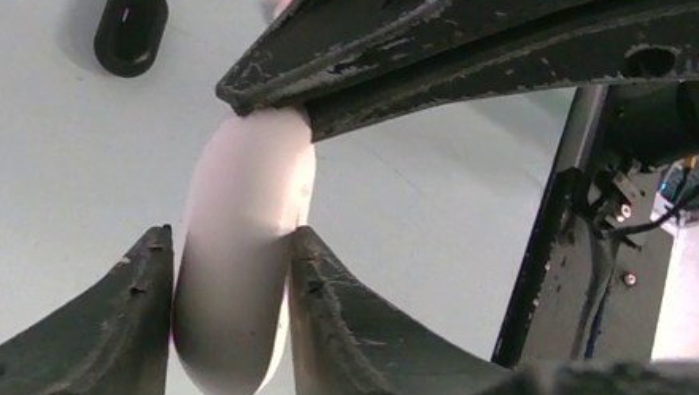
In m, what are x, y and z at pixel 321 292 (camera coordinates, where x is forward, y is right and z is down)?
(0.107, -0.005, 0.014)

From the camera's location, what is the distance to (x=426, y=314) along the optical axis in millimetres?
496

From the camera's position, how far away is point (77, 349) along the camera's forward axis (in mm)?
79

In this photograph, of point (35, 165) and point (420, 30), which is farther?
point (35, 165)

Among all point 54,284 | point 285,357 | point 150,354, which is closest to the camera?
point 150,354

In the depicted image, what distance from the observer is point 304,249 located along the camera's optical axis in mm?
129

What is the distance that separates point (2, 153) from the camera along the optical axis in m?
0.362

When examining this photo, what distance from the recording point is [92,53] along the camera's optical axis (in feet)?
1.327

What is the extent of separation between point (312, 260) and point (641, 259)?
1.817ft

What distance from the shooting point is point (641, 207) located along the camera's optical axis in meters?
0.627

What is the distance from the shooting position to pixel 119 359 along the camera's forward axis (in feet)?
0.255

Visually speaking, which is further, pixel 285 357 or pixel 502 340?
pixel 502 340

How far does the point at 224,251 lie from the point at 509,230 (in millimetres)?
449

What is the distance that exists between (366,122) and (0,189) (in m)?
0.290

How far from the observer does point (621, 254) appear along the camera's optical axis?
0.606 m

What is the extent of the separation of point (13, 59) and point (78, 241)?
11.7 cm

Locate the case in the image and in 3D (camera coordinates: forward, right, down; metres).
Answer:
[253, 172], at (0.135, -0.019, -0.005)

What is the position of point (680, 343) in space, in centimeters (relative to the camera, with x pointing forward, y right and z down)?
(62.5, 26.9, 11.9)
